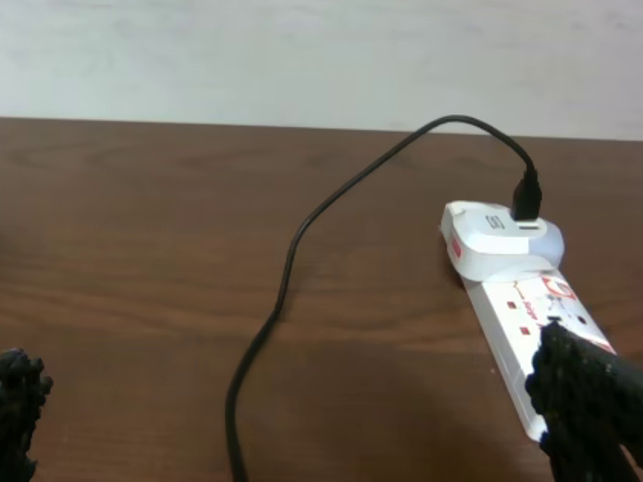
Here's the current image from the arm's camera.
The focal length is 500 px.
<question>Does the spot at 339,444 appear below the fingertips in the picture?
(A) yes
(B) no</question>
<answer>(A) yes</answer>
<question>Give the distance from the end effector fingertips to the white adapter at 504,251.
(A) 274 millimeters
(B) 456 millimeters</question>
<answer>(A) 274 millimeters</answer>
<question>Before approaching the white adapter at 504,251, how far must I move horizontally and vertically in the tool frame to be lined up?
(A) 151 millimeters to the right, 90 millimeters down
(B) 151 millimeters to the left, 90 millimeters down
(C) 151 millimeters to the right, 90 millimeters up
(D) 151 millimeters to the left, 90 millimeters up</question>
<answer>(A) 151 millimeters to the right, 90 millimeters down</answer>
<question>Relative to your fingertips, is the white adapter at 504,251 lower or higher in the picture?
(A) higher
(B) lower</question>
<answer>(A) higher</answer>
